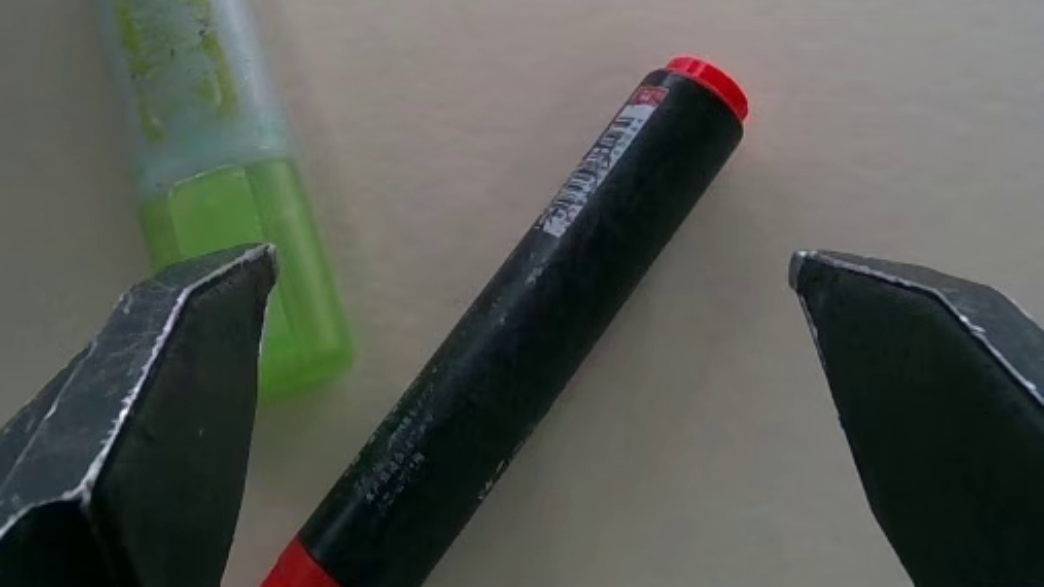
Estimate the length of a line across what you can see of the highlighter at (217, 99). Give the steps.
Physical size: about 2.4 cm
Edges: (131, 126), (271, 83)
Apparent size = sqrt((271 - 131)^2 + (126 - 83)^2) = 146 px
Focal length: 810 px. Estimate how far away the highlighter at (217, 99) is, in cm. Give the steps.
Distance from the camera = focal length * physical size / apparent size = 810 * 2.4 / 146 = 13.3 cm
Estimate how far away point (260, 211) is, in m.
0.131
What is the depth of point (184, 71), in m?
0.136
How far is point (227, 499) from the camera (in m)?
0.078
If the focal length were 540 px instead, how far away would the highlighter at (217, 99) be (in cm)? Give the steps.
Distance from the camera = focal length * physical size / apparent size = 540 * 2.4 / 146 = 8.9 cm
